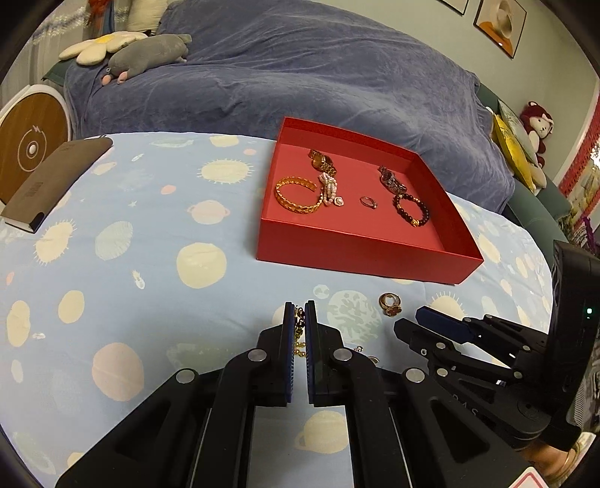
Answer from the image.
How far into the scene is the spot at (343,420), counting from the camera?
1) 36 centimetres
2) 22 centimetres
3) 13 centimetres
3
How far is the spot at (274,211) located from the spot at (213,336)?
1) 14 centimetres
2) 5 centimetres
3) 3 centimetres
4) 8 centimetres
1
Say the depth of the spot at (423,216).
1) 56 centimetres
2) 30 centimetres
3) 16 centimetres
2
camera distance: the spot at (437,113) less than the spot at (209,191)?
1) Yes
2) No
2
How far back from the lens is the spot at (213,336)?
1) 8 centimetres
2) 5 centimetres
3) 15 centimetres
3
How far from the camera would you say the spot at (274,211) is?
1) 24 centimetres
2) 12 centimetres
1
